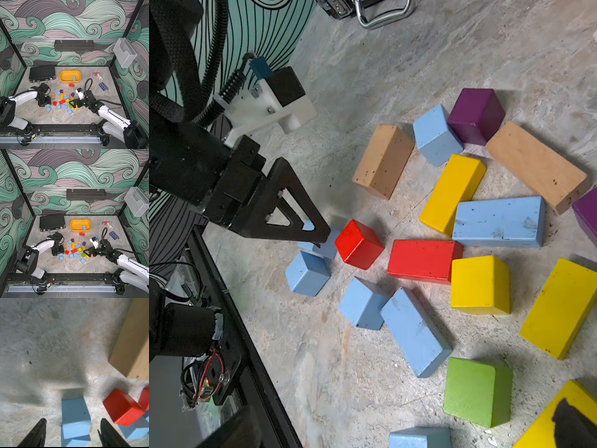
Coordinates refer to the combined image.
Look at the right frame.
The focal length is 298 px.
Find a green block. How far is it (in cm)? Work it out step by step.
Position in the image: (476, 391)
Endpoints: (444, 389), (511, 398)
Size in the image = sqrt((511 - 444)**2 + (398 - 389)**2) = 68 px
Actual size ~ 4.0 cm
Depth = focal length * actual size / size in the image = 298 * 4.0 / 68 = 17.5 cm
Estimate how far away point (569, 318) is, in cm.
16.7
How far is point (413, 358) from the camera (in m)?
0.216
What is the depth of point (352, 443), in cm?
23.9
